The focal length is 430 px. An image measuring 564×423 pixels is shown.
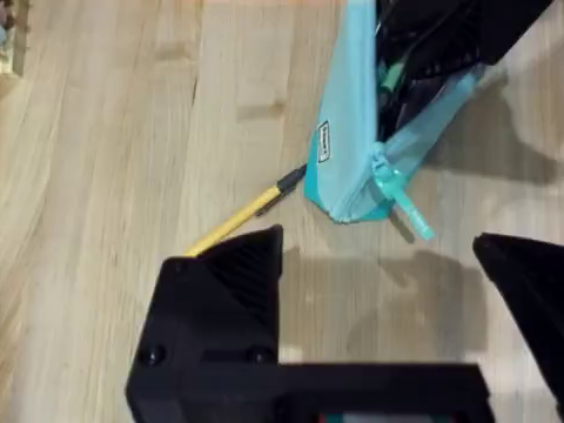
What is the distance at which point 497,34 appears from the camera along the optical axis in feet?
0.89

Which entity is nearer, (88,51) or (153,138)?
(153,138)

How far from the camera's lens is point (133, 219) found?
1.312ft

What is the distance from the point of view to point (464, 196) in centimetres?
36.5

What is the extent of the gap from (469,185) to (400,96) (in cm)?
11.6

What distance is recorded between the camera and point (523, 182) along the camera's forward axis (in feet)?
1.19

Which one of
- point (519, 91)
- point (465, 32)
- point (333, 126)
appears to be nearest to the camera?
point (465, 32)

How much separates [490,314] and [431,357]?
0.193 ft

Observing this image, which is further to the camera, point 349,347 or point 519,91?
point 519,91

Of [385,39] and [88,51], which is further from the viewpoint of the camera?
[88,51]

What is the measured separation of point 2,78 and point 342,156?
1.234 ft

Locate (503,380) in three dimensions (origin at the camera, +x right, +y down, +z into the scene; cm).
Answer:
(17.3, 13.2, 33.3)

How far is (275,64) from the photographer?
16.23 inches

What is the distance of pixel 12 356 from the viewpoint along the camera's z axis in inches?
15.35

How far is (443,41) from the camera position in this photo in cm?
28.6

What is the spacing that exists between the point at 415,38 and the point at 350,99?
0.06 m

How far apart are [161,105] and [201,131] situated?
0.165 ft

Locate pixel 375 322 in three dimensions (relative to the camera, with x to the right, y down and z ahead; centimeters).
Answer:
(7.7, 9.2, 35.4)

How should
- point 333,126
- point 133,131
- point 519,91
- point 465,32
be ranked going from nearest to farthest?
point 465,32
point 333,126
point 519,91
point 133,131

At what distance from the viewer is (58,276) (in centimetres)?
39.9

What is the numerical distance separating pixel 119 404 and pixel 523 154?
0.41 meters

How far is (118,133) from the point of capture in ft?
1.38

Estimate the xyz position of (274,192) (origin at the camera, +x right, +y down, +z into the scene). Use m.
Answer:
(-0.007, -0.017, 0.379)
